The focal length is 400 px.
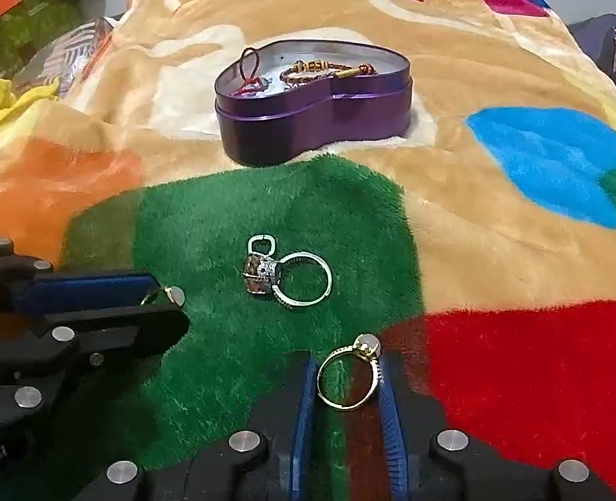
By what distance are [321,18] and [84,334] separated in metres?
0.29

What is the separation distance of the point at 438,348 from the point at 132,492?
0.298 ft

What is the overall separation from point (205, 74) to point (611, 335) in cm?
28.6

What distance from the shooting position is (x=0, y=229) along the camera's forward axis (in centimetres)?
14.2

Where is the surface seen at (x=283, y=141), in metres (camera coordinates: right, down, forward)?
(-0.012, -0.049, 0.176)

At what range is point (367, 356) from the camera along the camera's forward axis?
0.11 metres

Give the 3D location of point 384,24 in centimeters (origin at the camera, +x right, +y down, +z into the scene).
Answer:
(5.7, -18.1, 27.6)

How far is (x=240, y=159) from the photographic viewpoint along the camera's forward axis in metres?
0.19

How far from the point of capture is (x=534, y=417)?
91 mm

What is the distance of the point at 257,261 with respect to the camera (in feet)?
0.46

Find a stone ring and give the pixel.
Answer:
(289, 277)

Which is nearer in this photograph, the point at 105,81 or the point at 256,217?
the point at 256,217

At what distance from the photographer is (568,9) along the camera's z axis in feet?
3.44

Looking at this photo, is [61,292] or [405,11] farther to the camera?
[405,11]

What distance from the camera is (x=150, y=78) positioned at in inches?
10.57

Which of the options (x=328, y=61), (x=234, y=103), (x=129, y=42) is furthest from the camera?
(x=129, y=42)

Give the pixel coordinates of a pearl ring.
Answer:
(351, 377)

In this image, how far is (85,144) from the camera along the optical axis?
0.696 ft

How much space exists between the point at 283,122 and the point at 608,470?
0.18 metres

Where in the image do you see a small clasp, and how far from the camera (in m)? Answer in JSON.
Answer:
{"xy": [261, 246], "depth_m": 0.150}
